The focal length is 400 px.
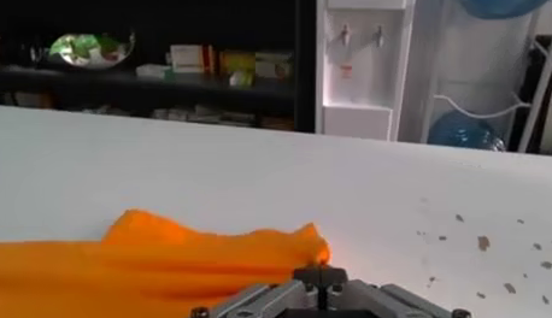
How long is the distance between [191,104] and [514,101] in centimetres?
142.2

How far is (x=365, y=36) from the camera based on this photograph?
127.0 cm

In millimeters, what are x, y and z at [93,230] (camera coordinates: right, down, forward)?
(-142, 56, 314)

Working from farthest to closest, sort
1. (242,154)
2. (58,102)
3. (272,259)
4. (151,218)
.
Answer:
(58,102)
(242,154)
(151,218)
(272,259)

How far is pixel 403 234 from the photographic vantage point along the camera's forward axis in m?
0.293

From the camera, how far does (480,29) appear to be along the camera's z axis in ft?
4.906

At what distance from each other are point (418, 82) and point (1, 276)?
1.624m

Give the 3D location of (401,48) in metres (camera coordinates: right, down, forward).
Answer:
(0.405, -0.352, 1.258)

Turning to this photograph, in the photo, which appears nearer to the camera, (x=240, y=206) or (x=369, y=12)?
(x=240, y=206)

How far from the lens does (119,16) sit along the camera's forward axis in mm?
1831

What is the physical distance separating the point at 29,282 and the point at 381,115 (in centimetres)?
125.9

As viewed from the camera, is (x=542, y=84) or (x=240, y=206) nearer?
(x=240, y=206)

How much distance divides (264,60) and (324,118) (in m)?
0.410

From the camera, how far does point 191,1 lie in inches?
67.04

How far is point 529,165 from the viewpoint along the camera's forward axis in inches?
14.50

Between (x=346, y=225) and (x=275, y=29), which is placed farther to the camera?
(x=275, y=29)

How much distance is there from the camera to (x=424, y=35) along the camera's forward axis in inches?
61.19

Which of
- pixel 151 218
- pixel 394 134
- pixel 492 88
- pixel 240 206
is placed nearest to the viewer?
pixel 151 218

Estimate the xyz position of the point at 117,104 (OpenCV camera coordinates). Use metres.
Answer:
(-0.793, -0.273, 2.045)

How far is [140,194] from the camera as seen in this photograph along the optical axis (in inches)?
13.96

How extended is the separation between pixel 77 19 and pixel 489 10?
1726mm

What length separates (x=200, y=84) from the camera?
63.81 inches

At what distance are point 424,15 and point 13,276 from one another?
1577 mm
